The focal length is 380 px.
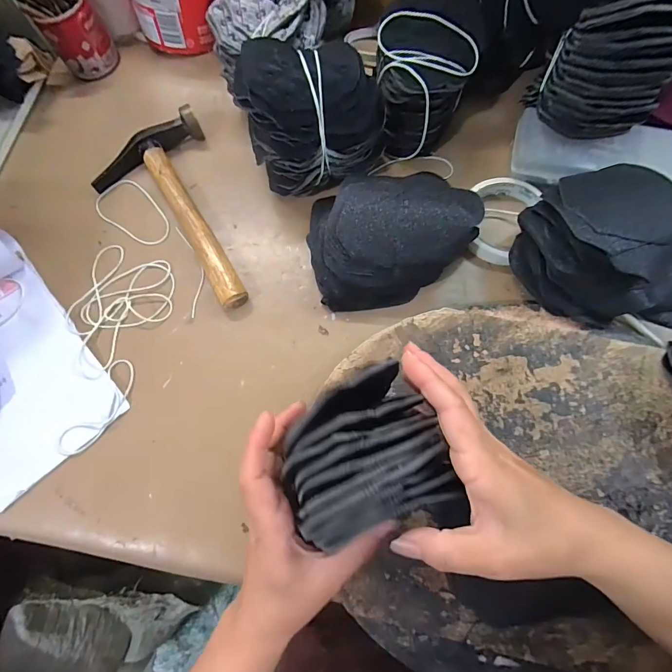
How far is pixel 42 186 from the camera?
1.421 feet

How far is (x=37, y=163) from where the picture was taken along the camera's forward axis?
0.438 m

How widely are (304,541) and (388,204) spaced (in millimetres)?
261

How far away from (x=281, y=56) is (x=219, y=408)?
30.1cm

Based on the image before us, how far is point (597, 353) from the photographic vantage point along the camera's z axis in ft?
1.064

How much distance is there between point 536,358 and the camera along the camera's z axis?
0.327m

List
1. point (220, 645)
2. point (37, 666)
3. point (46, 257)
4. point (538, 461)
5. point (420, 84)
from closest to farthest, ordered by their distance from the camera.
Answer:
point (220, 645) → point (538, 461) → point (420, 84) → point (46, 257) → point (37, 666)

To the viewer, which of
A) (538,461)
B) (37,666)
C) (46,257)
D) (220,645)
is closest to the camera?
(220,645)

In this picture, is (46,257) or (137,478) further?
(46,257)

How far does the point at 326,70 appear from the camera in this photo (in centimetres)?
32.0

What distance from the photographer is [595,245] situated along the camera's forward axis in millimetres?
292

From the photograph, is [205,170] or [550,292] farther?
[205,170]

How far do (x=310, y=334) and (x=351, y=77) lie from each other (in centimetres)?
22.2

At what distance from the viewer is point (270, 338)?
0.360 metres

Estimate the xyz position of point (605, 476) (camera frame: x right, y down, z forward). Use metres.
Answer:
(0.207, 0.108, 0.294)

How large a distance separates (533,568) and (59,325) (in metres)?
0.420

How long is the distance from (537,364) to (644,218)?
142 millimetres

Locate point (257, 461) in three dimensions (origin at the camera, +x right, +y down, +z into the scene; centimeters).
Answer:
(-4.8, 7.6, 23.3)

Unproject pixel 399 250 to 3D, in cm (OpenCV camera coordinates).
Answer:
(5.3, -7.2, 32.1)

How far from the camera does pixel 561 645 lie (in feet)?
0.851

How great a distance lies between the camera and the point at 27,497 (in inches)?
12.47

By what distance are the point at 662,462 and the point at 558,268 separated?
17.0cm

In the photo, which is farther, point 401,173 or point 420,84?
point 401,173
